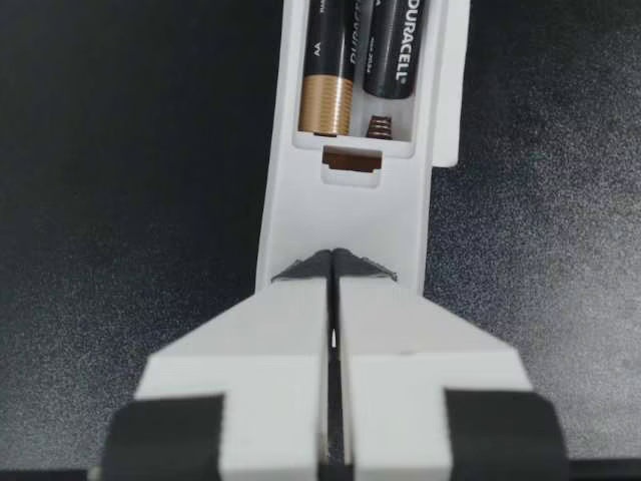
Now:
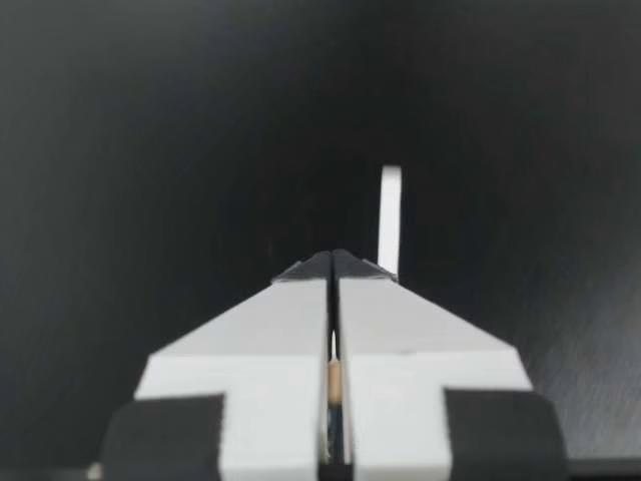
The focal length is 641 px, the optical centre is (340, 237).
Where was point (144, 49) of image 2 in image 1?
out of view
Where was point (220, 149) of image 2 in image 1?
out of view
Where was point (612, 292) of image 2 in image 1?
out of view
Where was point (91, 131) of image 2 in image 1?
out of view
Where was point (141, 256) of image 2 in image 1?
out of view
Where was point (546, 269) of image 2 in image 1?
out of view
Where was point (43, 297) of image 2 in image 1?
out of view
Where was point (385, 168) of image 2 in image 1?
out of view
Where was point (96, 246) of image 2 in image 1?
out of view
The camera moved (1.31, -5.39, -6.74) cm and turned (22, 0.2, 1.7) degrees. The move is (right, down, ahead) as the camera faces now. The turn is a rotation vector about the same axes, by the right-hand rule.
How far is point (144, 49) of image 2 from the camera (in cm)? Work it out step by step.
Match in image 1: out of view, so can't triangulate
Depth by eye ≈ 31.5 cm
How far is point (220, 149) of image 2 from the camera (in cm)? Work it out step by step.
Match in image 1: out of view, so can't triangulate
Depth by eye ≈ 29.6 cm
